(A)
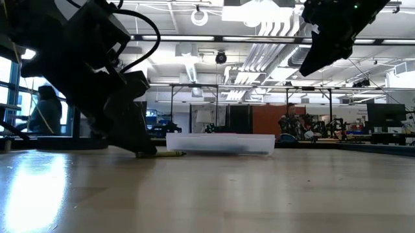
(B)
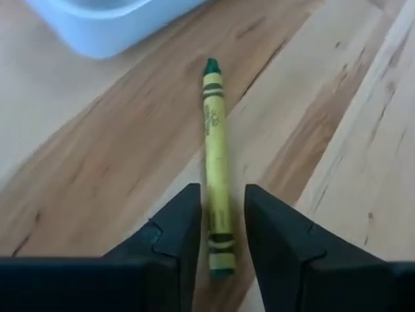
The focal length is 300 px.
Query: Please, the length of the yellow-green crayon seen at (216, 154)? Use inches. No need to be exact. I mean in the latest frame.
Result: 3 inches
